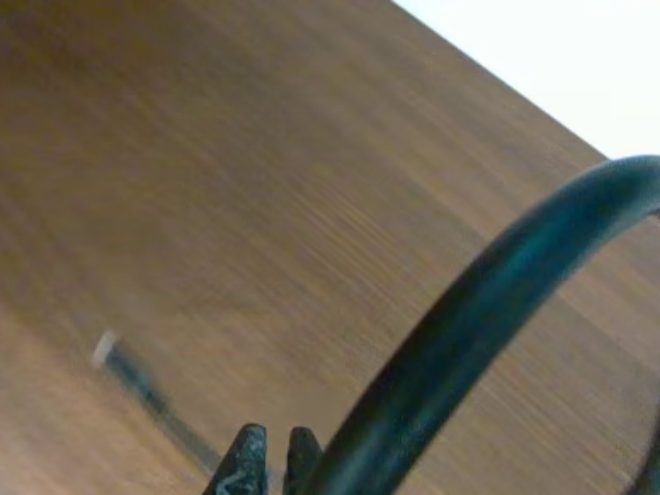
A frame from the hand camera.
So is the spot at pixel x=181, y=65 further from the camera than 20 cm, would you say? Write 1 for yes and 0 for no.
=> 1
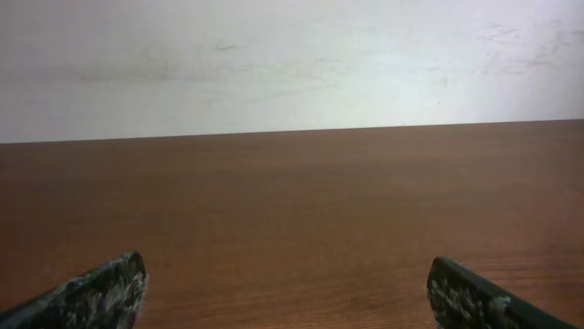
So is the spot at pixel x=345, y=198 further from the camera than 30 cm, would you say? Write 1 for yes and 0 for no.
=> 1
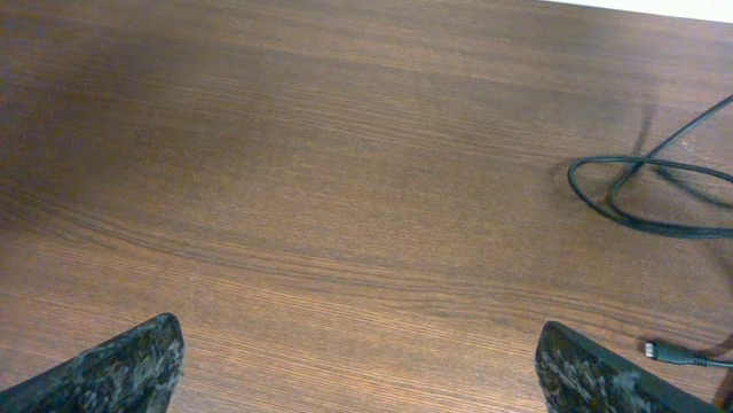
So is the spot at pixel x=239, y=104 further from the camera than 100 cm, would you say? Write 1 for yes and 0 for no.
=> 0
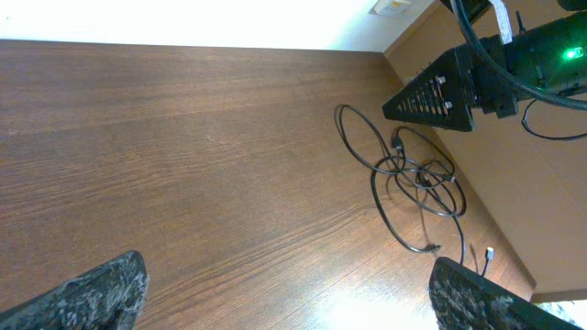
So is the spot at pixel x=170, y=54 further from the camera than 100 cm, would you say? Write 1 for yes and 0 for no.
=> 0
